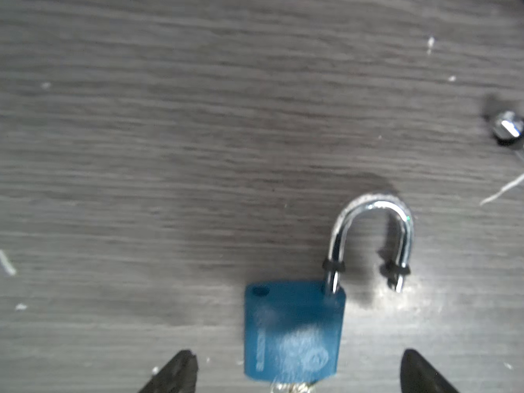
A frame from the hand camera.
In the photo, which way is away from the silver key near [293, 392] for the gripper, vertically speaking?

up

Looking at the picture, is the small blue padlock near [293, 330] down or up from the silver key near [293, 392]? Just say which.

up

